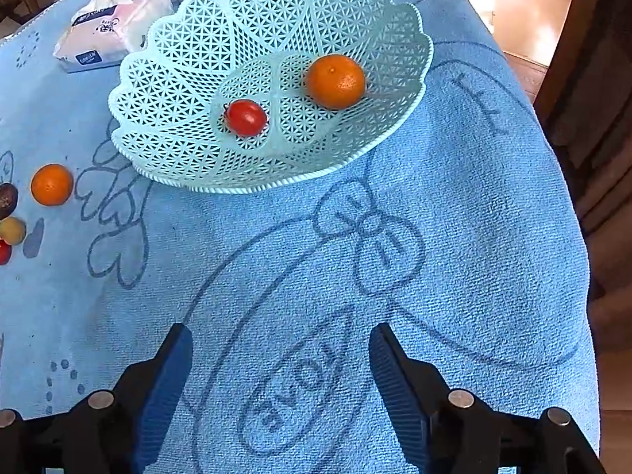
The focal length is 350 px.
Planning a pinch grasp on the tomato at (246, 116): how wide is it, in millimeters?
29
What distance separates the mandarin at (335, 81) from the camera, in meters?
0.207
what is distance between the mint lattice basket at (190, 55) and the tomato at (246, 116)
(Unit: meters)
0.095
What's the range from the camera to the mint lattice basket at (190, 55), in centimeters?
25.8
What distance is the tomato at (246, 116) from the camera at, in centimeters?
22.3
